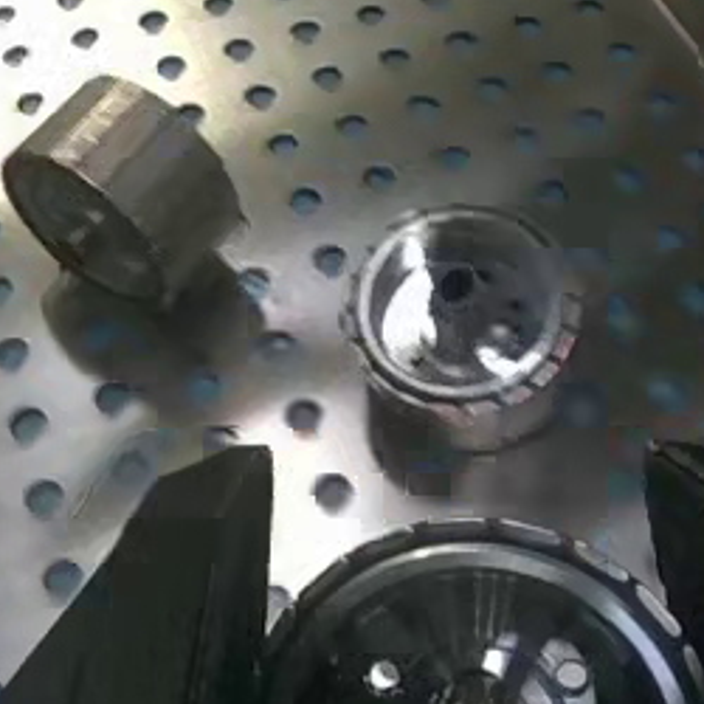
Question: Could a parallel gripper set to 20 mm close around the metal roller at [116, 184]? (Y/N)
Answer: N.

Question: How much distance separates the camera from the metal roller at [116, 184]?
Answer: 0.18 m.

